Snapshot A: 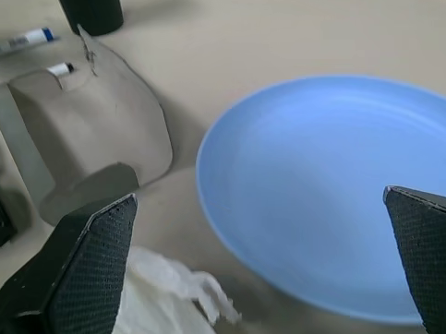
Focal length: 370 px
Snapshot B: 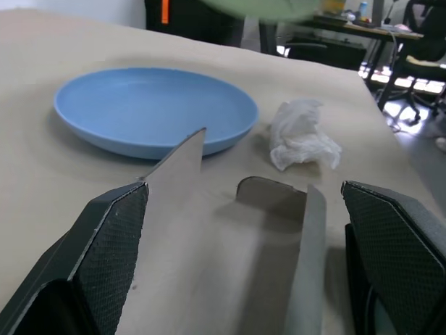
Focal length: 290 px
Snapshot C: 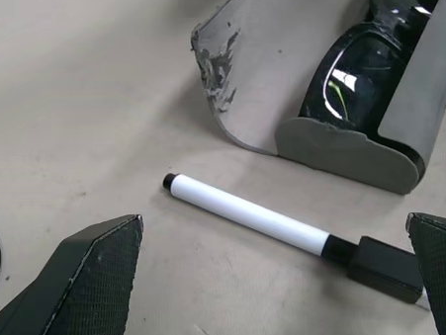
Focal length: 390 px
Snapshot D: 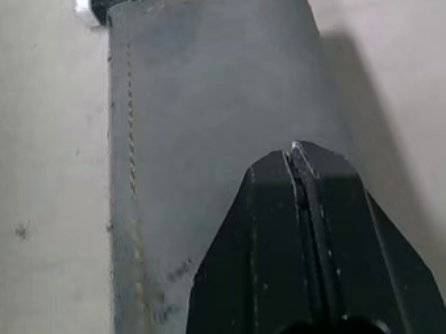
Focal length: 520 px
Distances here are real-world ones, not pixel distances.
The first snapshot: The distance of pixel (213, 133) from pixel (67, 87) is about 18.9 centimetres.
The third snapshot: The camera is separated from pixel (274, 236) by 14.7 centimetres.
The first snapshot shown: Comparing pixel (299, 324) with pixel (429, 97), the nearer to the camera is pixel (299, 324).
